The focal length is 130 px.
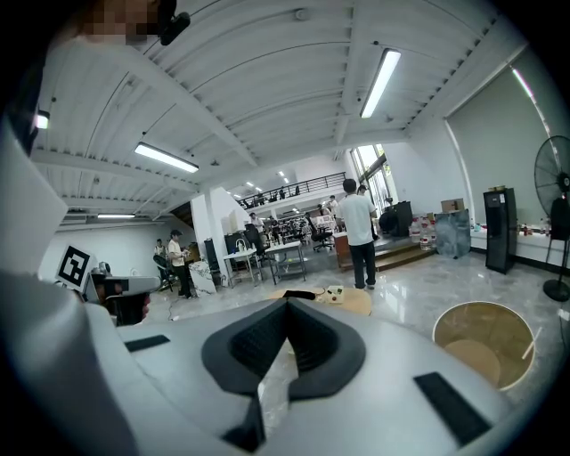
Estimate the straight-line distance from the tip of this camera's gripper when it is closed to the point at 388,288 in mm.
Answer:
2246

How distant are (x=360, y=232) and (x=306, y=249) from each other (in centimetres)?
276.8

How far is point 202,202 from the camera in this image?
4076 mm

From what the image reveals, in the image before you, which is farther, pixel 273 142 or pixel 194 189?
pixel 194 189

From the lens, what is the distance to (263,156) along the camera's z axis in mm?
3007

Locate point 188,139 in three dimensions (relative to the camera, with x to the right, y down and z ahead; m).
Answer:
(-1.633, -1.509, 1.696)

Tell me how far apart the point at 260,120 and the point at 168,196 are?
12.397 feet

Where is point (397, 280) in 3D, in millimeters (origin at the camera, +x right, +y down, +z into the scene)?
(1735, 784, 1686)

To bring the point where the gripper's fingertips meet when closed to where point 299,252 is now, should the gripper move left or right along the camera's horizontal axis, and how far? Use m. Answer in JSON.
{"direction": "right", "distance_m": 0.272}

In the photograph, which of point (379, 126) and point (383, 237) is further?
point (383, 237)

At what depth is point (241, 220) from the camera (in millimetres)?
4996

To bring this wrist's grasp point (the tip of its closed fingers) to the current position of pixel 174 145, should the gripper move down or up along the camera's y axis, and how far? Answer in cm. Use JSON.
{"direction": "up", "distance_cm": 150.0}

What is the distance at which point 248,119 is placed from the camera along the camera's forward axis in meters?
1.757

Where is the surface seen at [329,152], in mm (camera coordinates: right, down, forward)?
(1011, -1843, 2880)

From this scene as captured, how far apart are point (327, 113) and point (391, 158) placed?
3035mm

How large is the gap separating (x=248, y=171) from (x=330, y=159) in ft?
13.374

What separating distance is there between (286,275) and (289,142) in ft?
10.204

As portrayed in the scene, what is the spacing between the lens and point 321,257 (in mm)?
3099

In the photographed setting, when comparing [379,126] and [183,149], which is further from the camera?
[379,126]

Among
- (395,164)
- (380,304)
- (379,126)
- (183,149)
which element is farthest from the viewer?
(395,164)

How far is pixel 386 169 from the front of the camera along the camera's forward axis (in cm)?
418.6

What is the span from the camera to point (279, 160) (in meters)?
2.985

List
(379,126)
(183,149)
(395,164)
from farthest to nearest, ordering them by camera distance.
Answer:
(395,164) > (379,126) > (183,149)

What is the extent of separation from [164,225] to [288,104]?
642.3 centimetres

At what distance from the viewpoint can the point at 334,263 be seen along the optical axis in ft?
9.766

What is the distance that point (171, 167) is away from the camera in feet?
7.317

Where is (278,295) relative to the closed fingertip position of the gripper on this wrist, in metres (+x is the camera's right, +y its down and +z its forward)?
(-0.083, 0.656, 1.273)
